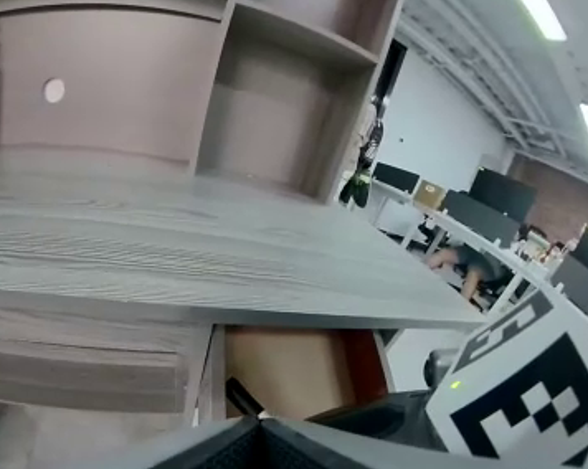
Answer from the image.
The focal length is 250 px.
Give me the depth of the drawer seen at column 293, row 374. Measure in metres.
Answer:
Approx. 0.245 m.
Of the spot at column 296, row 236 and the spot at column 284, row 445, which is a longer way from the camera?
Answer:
The spot at column 296, row 236.
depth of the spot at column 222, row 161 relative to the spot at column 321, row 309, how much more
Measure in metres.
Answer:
Approx. 0.361 m.
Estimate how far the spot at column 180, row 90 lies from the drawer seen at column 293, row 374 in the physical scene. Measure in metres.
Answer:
Approx. 0.517 m.
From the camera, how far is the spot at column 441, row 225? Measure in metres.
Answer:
Approx. 2.358 m.
